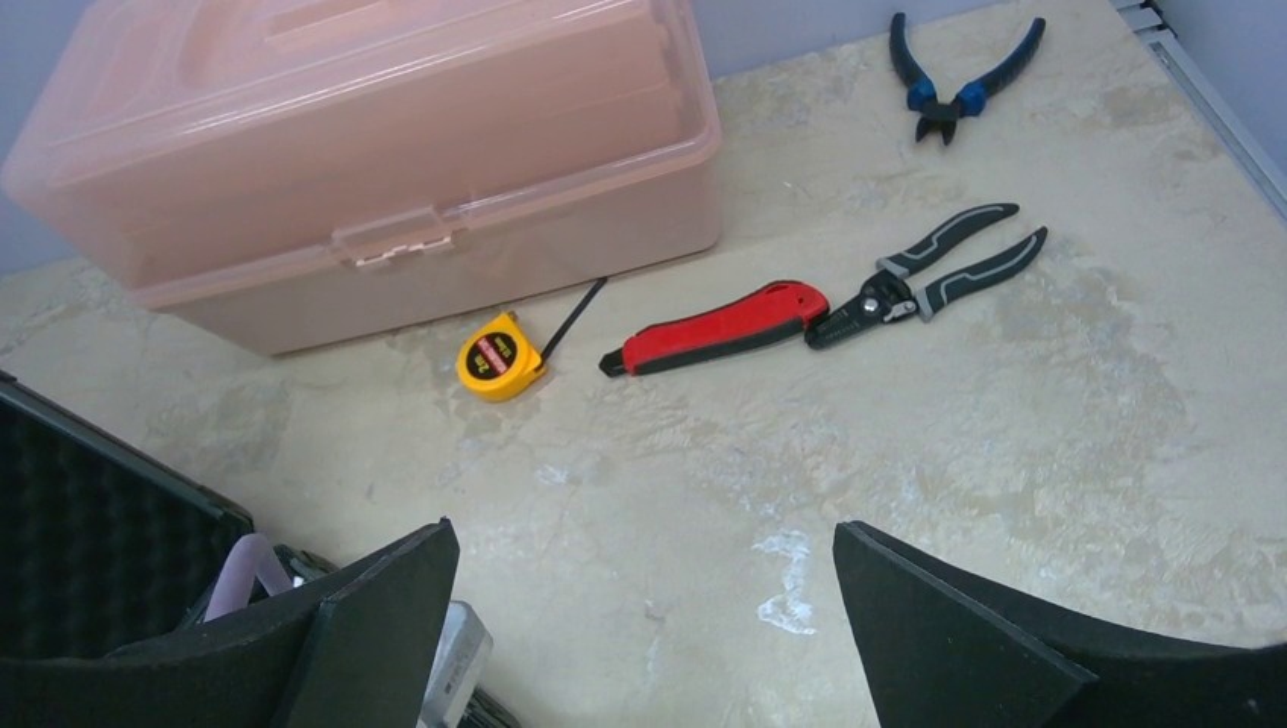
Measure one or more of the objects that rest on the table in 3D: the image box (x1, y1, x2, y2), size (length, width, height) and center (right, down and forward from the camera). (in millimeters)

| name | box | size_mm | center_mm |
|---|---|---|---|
| red utility knife | [599, 281, 829, 378] | [154, 37, 22] | [48, -19, 455] |
| yellow tape measure | [457, 278, 607, 402] | [115, 57, 22] | [-83, -19, 491] |
| blue pliers | [889, 12, 1046, 146] | [122, 113, 20] | [246, -223, 513] |

